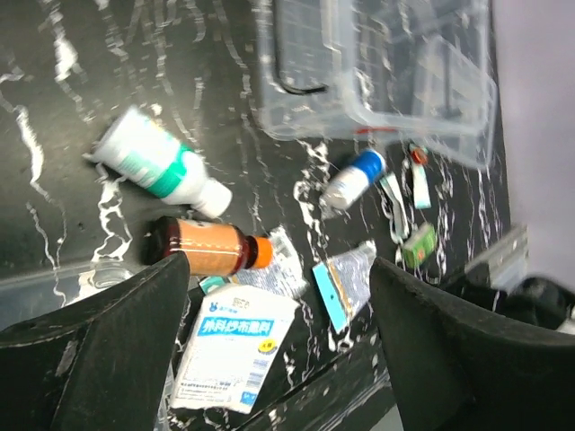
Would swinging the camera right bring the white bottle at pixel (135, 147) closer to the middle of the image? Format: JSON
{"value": "no"}
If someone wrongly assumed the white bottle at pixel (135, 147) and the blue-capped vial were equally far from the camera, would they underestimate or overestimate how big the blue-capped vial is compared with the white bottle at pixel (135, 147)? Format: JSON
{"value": "underestimate"}
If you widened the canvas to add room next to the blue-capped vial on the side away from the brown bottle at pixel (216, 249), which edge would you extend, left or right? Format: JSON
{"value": "right"}
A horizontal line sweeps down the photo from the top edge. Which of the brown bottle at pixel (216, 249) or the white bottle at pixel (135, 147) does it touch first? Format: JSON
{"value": "the white bottle"}
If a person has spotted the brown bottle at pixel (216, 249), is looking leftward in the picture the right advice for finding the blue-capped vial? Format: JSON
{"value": "no"}
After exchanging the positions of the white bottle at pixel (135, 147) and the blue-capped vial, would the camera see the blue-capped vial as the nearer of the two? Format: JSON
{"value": "yes"}
